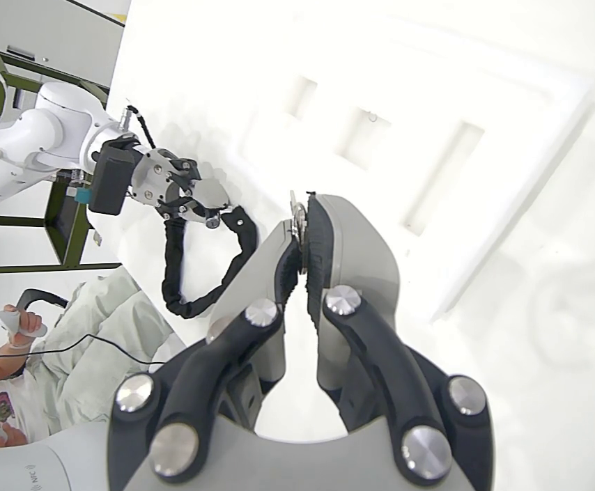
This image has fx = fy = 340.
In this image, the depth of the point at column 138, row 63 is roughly 626 mm.
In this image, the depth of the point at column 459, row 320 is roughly 286 mm.
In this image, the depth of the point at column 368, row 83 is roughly 292 mm.
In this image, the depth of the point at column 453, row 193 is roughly 247 mm.
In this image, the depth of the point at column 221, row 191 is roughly 457 mm.
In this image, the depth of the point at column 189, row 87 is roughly 529 mm.
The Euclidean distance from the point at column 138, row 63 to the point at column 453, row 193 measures 652 mm.
